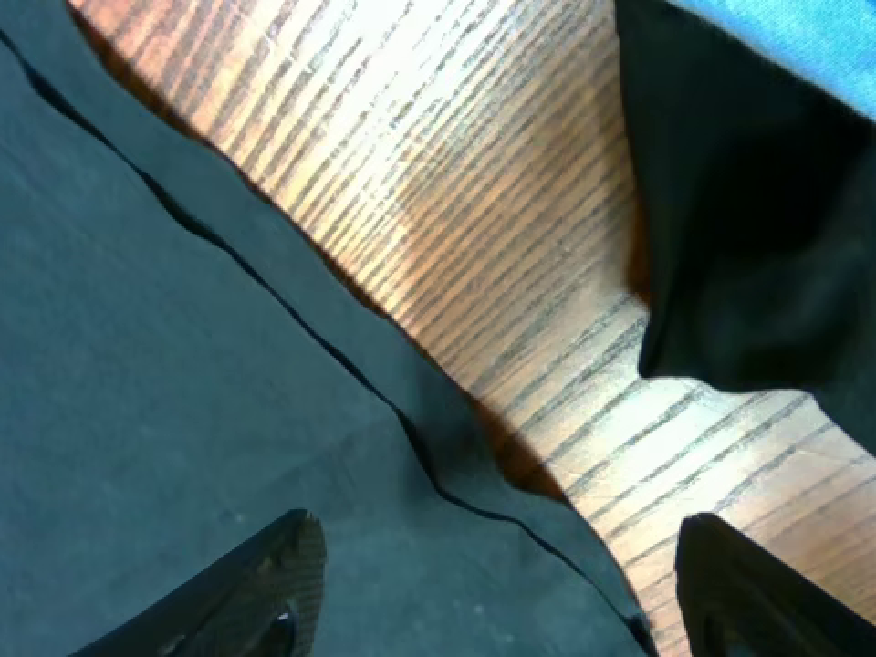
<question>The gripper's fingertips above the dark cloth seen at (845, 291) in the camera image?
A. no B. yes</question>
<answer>A. no</answer>
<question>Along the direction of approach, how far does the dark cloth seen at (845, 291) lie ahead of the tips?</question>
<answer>0.019m</answer>
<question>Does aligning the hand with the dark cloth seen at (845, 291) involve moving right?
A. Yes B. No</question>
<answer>A. Yes</answer>
